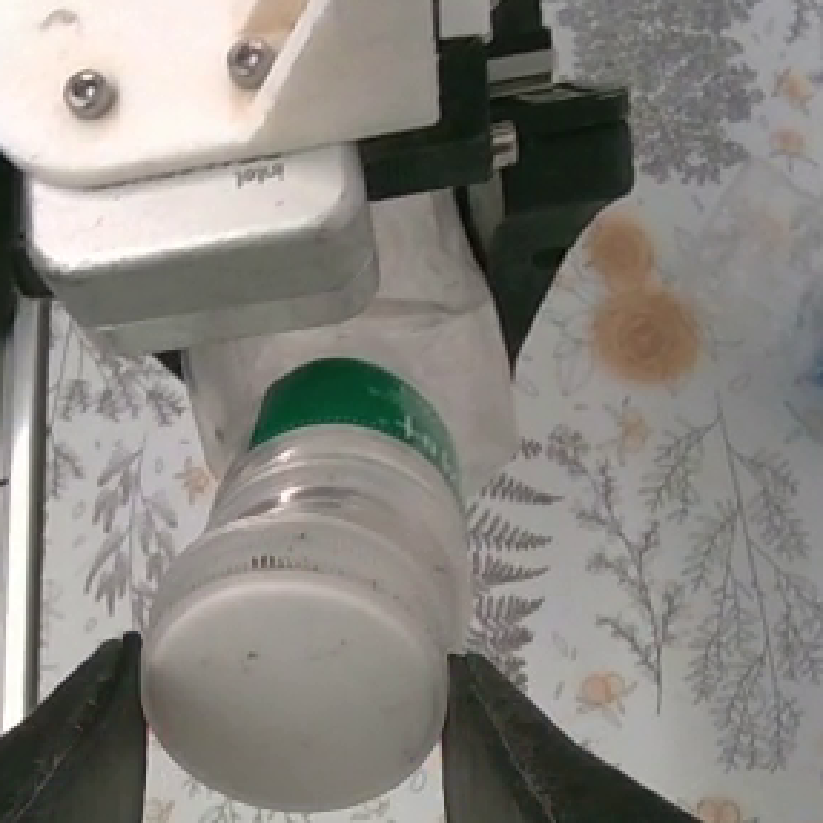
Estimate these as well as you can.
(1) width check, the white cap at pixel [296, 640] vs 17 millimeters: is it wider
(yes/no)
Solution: yes
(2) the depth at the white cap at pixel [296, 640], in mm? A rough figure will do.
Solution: 134 millimeters
